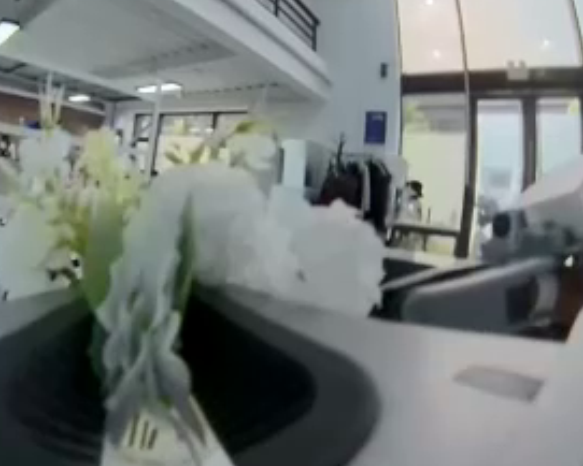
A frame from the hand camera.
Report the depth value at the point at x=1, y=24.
171.8 centimeters.

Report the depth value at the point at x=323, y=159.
501.7 centimeters.

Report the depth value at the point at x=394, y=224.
436.3 centimeters.

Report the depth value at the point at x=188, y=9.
206.7 centimeters.

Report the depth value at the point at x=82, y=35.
288.5 centimeters.

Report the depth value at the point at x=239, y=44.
281.1 centimeters.

